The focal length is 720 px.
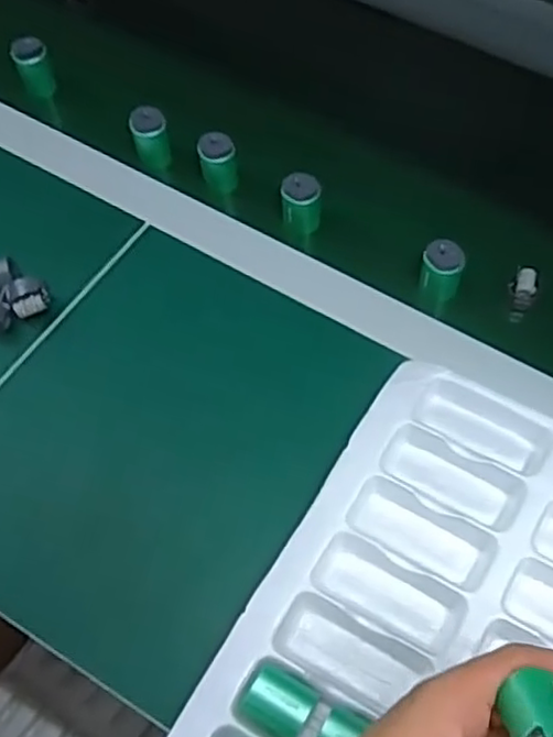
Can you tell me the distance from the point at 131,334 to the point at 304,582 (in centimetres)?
22.2

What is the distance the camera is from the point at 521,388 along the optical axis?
1.646 ft

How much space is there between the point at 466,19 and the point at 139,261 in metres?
0.428

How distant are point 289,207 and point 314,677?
0.356 meters

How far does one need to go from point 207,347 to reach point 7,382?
0.142m

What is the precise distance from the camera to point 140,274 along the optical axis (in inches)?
22.07

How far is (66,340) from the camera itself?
1.745 feet

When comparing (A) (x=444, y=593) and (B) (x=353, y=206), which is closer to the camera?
(A) (x=444, y=593)

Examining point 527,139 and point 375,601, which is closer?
point 375,601

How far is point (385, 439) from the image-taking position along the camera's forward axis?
47.0cm

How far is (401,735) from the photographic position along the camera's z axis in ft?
0.872

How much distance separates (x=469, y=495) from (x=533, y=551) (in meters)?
0.055

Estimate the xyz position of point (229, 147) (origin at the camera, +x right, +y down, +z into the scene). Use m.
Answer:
(-0.036, -0.173, 0.599)

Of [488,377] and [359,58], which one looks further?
[359,58]

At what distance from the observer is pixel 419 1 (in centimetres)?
75.0

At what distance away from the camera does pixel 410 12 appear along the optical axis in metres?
0.756

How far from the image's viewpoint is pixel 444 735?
262 millimetres

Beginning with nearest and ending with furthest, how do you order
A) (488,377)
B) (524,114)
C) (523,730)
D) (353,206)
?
(523,730), (488,377), (353,206), (524,114)

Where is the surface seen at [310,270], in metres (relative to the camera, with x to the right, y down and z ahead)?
(0.027, -0.077, 0.587)

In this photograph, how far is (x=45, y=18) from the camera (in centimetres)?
72.2

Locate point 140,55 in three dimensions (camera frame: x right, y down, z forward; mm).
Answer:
(-128, -295, 737)

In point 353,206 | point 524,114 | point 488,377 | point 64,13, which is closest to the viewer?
point 488,377
